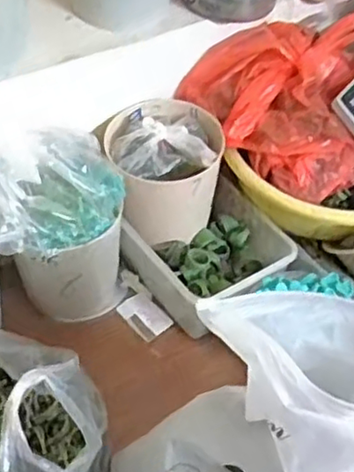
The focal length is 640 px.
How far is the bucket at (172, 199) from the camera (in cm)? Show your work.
Endpoints: (161, 98), (161, 244)
Actual span ≈ 14.9 cm
Span in the image = 244 − 98 = 146 px
Distance from the camera = focal length × actual span / span in the image = 640 × 14.9 / 146 = 65.3 cm
